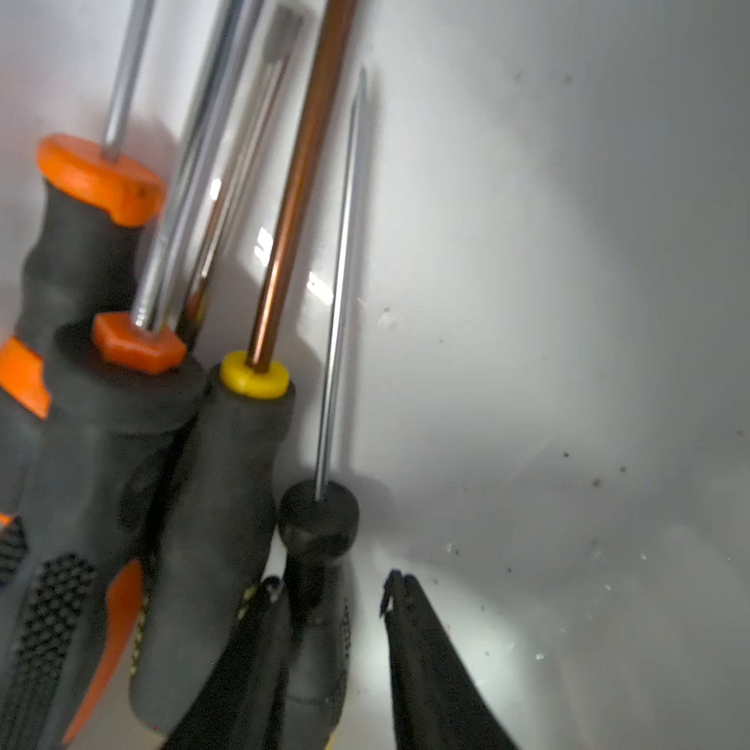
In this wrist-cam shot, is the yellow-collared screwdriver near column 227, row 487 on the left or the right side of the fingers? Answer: Left, as far as I can tell.
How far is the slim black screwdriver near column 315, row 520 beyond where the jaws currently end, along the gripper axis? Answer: The slim black screwdriver near column 315, row 520 is 0.6 cm ahead.
